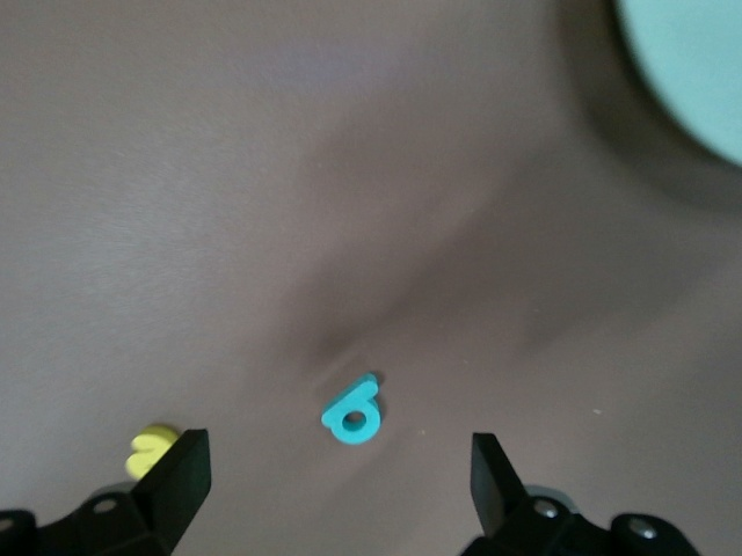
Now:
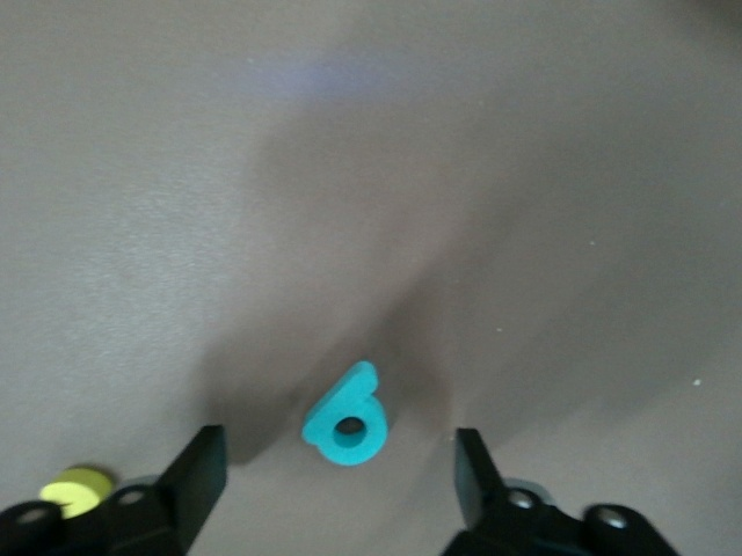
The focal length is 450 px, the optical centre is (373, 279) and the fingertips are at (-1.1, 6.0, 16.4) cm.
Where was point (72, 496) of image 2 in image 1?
[154, 445]
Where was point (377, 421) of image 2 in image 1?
[374, 414]
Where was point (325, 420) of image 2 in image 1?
[338, 411]
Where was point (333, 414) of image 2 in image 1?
[344, 408]
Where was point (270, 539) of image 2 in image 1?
[287, 491]
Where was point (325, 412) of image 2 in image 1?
[339, 406]
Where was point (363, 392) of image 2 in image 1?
[367, 395]
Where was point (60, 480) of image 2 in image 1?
[145, 433]
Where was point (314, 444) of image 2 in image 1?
[329, 427]
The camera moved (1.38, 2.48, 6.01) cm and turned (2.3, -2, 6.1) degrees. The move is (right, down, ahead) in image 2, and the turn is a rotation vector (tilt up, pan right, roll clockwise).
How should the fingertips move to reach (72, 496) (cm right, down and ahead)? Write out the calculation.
Match in image 1: (154, 445)
Lens distortion: small
Corrected for the turn = (154, 445) rotated by (-2.3, 2, -6.1) degrees = (189, 485)
Disparity in x = 189 − 72 = 117 px
Pixels from centre = 189 − 373 = -184 px
Depth = (focal length × move right − pixels from centre × move ahead) / disparity = (450 × 1.38 − (-184) × 6.01) / 117 = (621 − (-1105.84)) / 117 = 1726.84 / 117 = 14.8 cm
Right of the camera = (x − centre x) × depth / focal length = (72 − 373) × 14.8 / 450 = -9.9 cm
Down from the camera = (y − centre y) × depth / focal length = (496 − 279) × 14.8 / 450 = 7.1 cm
From the fingertips = (right, down, depth) − fingertips = (-9.9, 7.1, 14.8) − (-1.1, 6.0, 16.4) = (-8.8, 1.1, -1.6) cm
Would the fingertips close on that exact spot? no
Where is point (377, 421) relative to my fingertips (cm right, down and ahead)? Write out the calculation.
Match in image 1: (374, 414)
Lens distortion: small
Corrected for the turn = (374, 414) rotated by (-2.3, 2, -6.1) degrees = (405, 432)
Disparity in x = 405 − 377 = 28 px
Pixels from centre = 405 − 373 = 32 px
Depth = (focal length × move right − pixels from centre × move ahead) / disparity = (450 × 1.38 − 32 × 6.01) / 28 = (621 − 192.32) / 28 = 428.68 / 28 = 15.3 cm
Right of the camera = (x − centre x) × depth / focal length = (377 − 373) × 15.3 / 450 = 0.1 cm
Down from the camera = (y − centre y) × depth / focal length = (421 − 279) × 15.3 / 450 = 4.8 cm
From the fingertips = (right, down, depth) − fingertips = (0.1, 4.8, 15.3) − (-1.1, 6.0, 16.4) = (1.2, -1.2, -1.1) cm
Would the fingertips close on that exact spot? maybe
